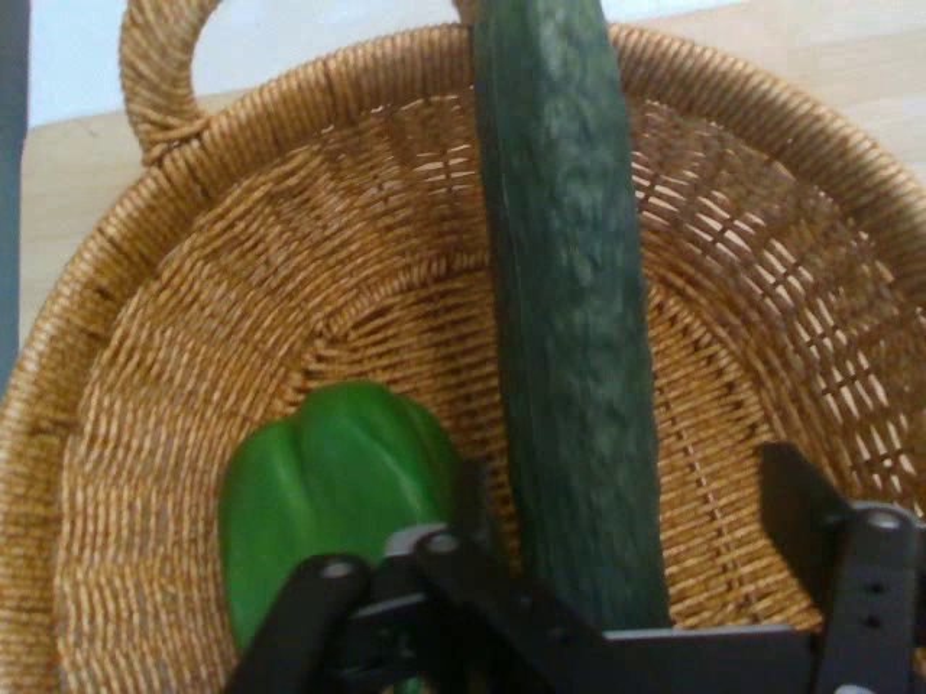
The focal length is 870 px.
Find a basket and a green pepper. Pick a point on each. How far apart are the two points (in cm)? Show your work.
Basket: at (217, 291), depth: about 27.3 cm
Green pepper: at (332, 479), depth: about 22.6 cm
Offset across the image: about 6.7 cm
Depth offset = 27.3 - 22.6 = 4.7 cm
Total distance = sqrt(offset across the image^2 + depth offset^2) = sqrt(6.7^2 + 4.7^2) = 8.2 cm
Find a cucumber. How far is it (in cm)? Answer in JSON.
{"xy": [565, 291], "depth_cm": 17.0}
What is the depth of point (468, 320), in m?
0.293
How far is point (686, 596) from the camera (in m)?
0.270
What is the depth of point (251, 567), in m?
0.225
